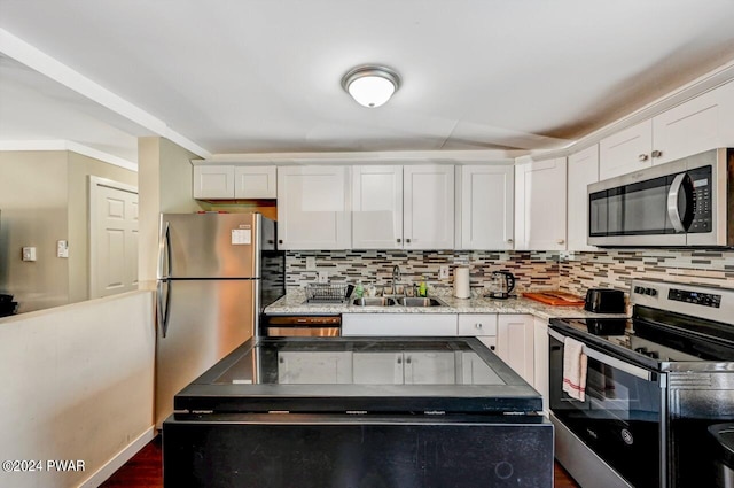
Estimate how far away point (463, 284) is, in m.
3.08
